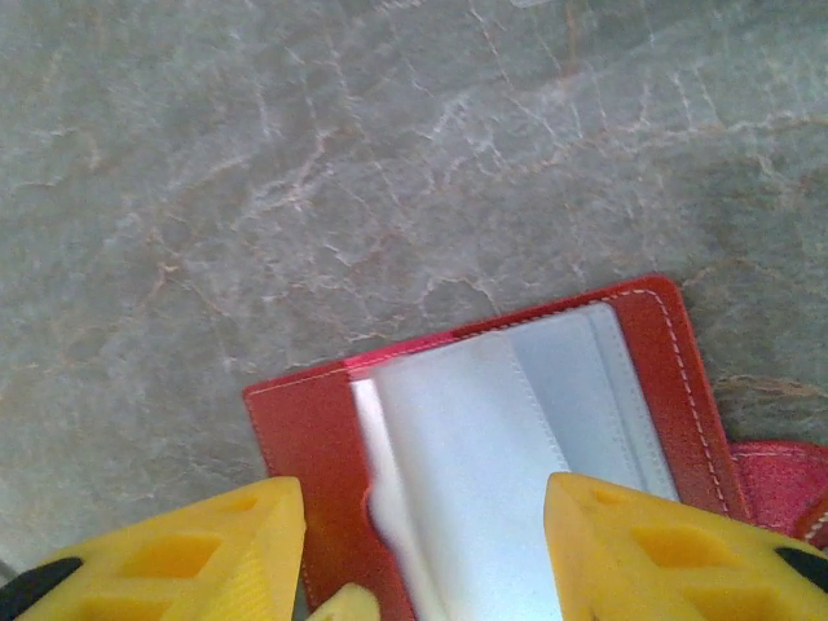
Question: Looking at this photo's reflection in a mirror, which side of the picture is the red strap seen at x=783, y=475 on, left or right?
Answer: left

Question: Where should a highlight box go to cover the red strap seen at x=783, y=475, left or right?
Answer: right

